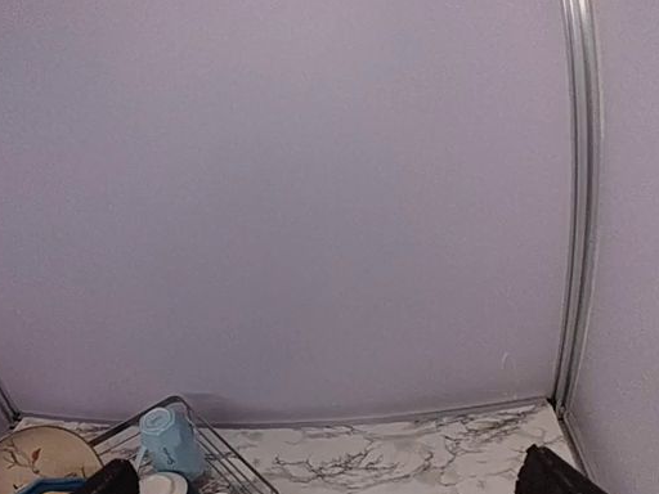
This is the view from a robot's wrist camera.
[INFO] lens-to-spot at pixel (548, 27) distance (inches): 18.8
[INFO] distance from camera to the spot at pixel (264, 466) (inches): 25.3
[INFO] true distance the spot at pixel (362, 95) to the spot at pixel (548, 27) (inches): 10.5
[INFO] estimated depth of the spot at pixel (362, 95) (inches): 21.1
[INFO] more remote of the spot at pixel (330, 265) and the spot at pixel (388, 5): spot at pixel (330, 265)
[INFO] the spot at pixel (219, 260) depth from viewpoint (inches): 25.2
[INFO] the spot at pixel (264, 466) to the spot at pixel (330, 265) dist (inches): 13.4
